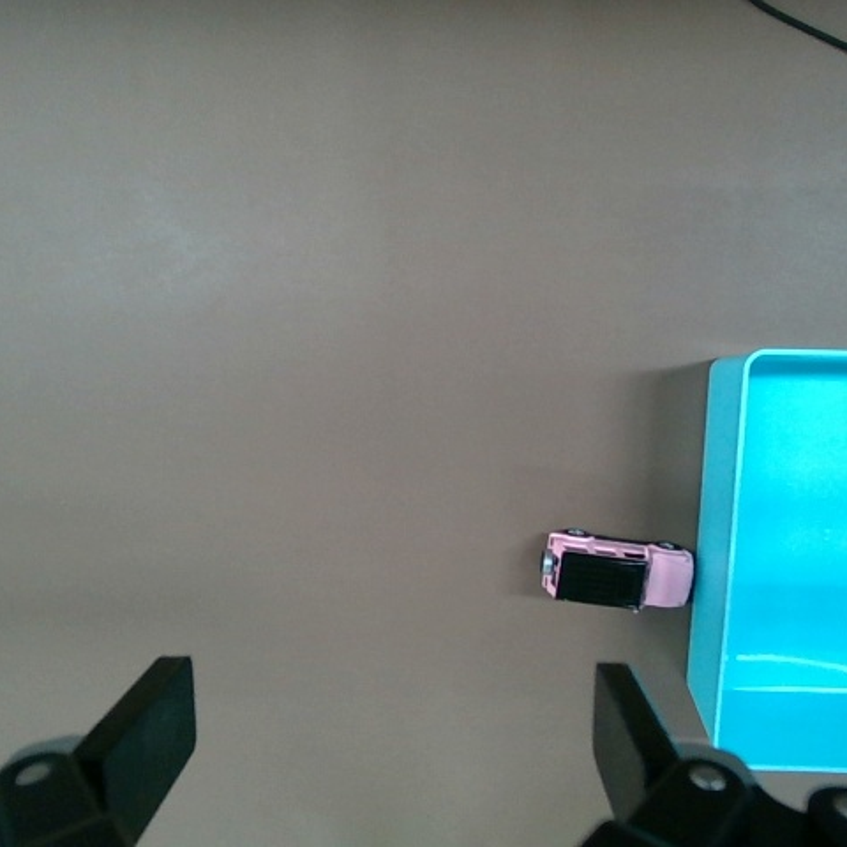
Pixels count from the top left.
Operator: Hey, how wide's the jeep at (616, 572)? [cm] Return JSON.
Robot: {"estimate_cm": 6}
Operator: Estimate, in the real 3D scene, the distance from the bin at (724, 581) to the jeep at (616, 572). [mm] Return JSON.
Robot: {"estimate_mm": 81}
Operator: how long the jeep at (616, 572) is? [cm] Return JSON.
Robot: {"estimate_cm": 13}
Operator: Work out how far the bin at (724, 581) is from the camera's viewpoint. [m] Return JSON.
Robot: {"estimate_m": 0.52}
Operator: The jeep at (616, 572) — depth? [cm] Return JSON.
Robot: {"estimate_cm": 55}
